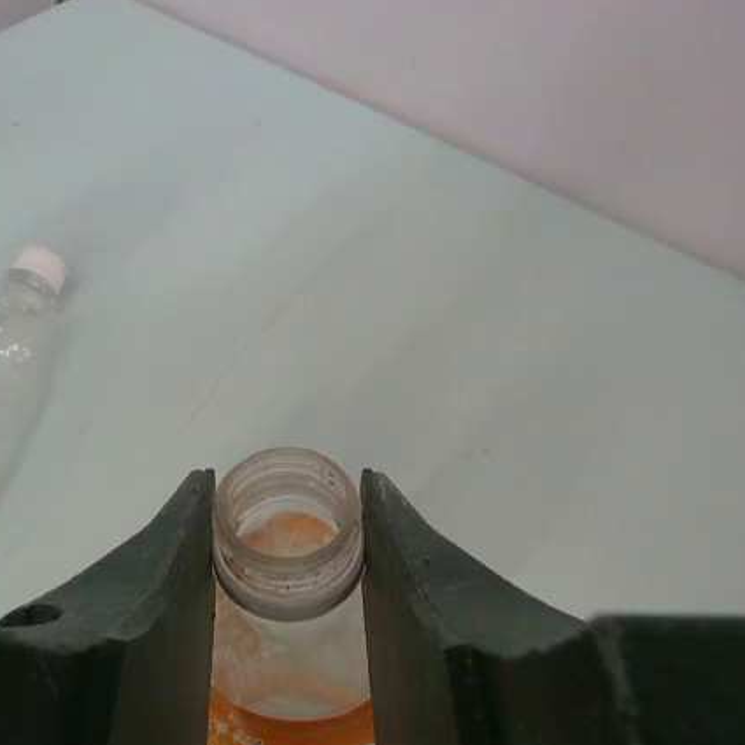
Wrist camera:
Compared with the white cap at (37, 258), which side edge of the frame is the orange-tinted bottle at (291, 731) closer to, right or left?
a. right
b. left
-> a
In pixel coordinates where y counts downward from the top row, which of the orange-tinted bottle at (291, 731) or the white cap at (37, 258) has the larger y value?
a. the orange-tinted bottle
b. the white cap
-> a
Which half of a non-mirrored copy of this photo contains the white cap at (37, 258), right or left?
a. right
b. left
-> b
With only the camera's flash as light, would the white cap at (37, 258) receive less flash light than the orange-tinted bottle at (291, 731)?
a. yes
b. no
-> a
